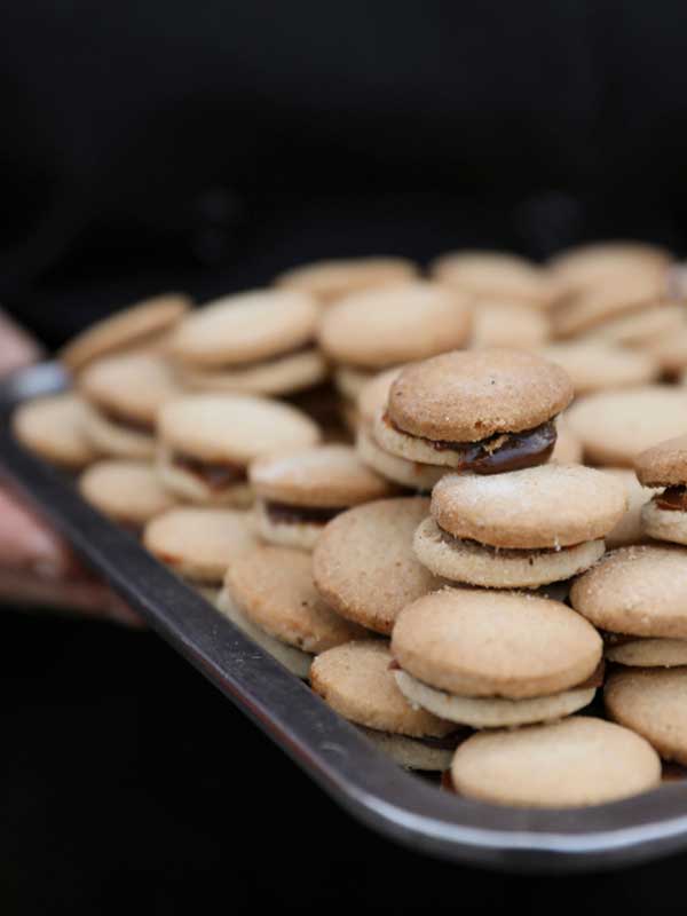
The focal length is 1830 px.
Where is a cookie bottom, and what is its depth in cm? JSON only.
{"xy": [492, 705], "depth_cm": 40.0}
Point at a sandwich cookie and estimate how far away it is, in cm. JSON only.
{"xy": [519, 526], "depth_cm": 41.1}
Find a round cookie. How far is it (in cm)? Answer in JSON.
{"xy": [557, 764], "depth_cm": 38.9}
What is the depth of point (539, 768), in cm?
38.8
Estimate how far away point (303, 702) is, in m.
0.405
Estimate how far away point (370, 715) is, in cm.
41.6
